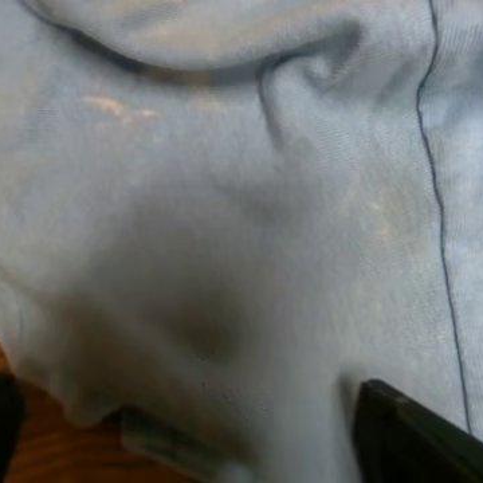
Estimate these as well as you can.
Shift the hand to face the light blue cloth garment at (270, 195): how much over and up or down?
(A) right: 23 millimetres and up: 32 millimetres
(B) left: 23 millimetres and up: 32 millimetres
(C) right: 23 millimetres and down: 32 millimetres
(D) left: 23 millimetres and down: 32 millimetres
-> (A) right: 23 millimetres and up: 32 millimetres
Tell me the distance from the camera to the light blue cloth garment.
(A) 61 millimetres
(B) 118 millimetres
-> (B) 118 millimetres
